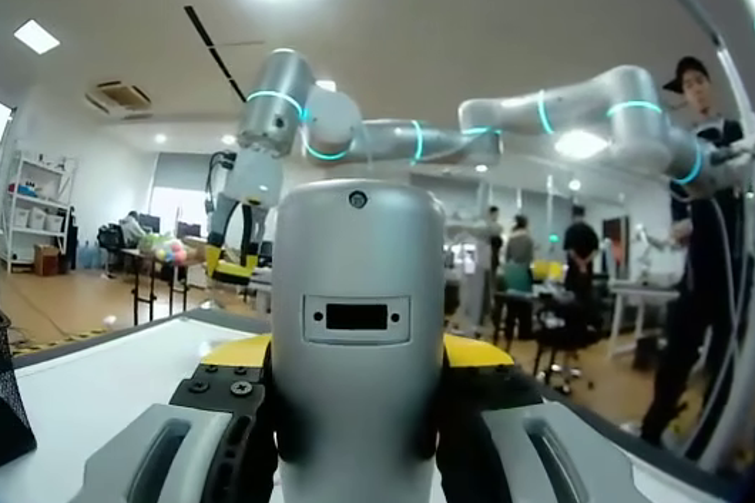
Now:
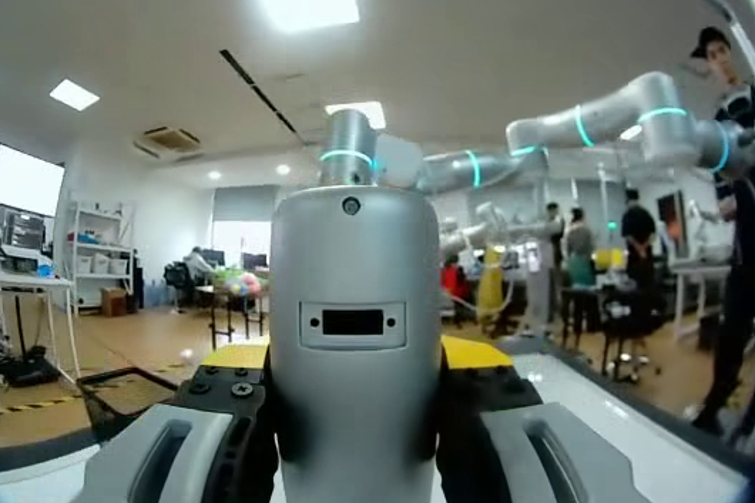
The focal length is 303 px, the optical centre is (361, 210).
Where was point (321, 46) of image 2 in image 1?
[286, 15]
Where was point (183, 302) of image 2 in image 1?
[113, 267]
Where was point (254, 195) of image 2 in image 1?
[195, 163]
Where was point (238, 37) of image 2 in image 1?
out of view
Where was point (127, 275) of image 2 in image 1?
[62, 233]
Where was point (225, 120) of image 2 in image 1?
[178, 81]
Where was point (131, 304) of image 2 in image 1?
[63, 264]
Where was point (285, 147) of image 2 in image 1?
[233, 116]
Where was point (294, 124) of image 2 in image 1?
[245, 93]
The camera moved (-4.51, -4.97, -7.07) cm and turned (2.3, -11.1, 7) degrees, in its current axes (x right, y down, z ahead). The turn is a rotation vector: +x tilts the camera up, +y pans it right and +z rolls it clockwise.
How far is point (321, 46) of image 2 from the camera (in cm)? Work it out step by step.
In image 1: (286, 15)
Lens distortion: too large to triangulate
Estimated depth ≈ 222.1 cm
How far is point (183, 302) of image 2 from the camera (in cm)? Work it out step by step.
In image 1: (113, 267)
Lens distortion: too large to triangulate
Estimated depth ≈ 441.2 cm
